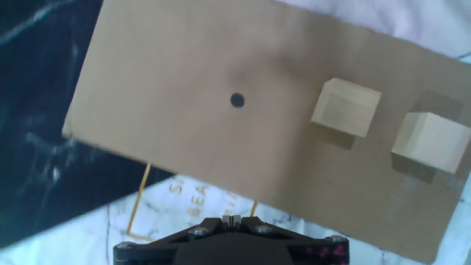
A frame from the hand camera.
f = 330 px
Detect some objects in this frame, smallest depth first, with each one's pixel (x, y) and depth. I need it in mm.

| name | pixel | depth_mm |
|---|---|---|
| wooden cube | [430, 139] | 418 |
| wooden cube | [344, 106] | 421 |
| brown cardboard sheet | [223, 93] | 484 |

